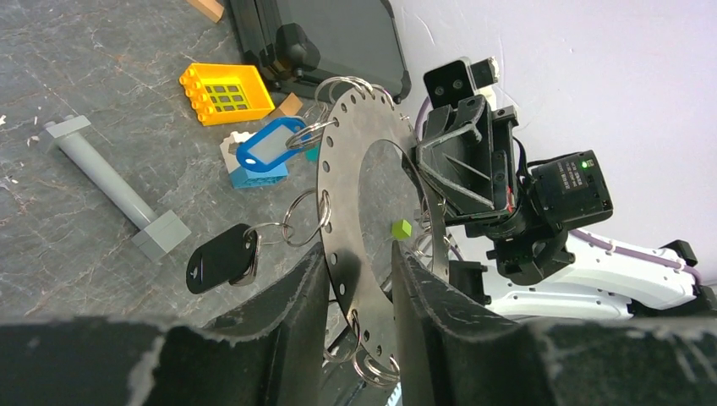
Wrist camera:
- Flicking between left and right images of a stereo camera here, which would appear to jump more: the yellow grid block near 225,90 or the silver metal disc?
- The silver metal disc
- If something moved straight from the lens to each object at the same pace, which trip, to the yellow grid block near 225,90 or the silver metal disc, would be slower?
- The yellow grid block
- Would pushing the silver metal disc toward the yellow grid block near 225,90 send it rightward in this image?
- No
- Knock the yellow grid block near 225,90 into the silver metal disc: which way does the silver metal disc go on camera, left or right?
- Right
